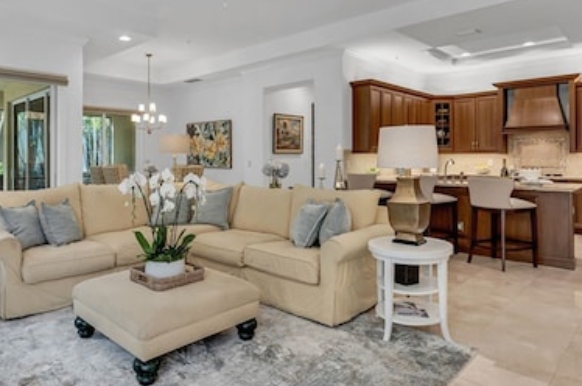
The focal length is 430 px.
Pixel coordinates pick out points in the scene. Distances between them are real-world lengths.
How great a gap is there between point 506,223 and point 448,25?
239 centimetres

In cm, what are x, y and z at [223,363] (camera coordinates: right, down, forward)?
(-42, 100, 257)

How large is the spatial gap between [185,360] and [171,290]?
1.36 ft

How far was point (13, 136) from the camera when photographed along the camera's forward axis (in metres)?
5.05

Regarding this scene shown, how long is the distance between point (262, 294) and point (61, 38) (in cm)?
408

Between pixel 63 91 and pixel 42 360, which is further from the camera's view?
pixel 63 91

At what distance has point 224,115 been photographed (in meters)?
8.31

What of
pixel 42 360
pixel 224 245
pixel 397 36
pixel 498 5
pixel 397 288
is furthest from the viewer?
pixel 397 36

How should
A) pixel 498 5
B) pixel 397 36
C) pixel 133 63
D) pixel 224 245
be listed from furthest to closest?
1. pixel 133 63
2. pixel 397 36
3. pixel 498 5
4. pixel 224 245

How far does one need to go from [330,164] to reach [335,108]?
0.83 meters

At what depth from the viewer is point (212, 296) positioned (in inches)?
103

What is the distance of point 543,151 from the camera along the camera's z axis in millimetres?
7899

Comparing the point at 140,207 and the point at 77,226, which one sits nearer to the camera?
the point at 77,226

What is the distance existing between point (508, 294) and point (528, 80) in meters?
4.71

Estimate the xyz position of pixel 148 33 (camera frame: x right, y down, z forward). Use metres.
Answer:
(-1.90, -2.12, 5.33)

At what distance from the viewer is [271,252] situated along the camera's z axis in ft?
11.3

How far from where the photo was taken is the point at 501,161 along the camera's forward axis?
323 inches

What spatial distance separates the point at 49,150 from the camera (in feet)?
16.8

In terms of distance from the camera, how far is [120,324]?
2378 millimetres

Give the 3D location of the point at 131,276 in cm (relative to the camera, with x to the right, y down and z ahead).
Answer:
(-108, 56, 278)

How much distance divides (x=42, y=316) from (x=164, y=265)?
4.08 feet

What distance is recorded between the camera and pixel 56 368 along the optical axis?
236 cm

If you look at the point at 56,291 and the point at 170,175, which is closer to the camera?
the point at 170,175
